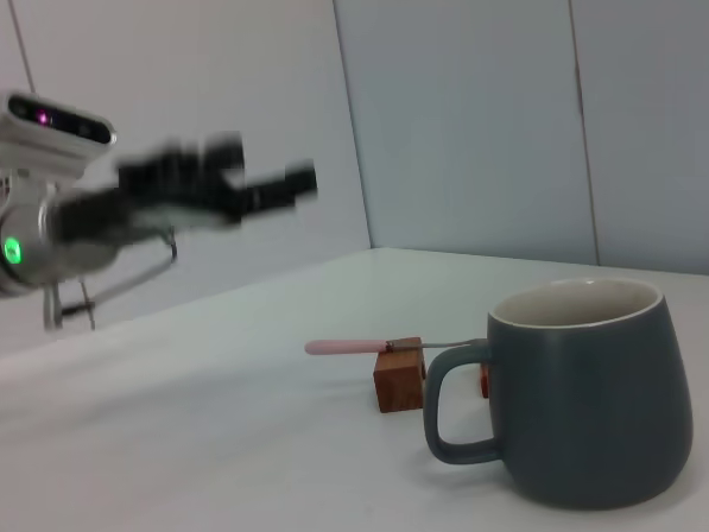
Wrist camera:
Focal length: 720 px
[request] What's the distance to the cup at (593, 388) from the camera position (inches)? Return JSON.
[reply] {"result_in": 12.1}
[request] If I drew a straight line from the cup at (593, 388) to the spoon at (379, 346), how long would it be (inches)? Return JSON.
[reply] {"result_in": 8.2}
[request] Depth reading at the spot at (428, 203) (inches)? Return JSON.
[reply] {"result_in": 37.3}
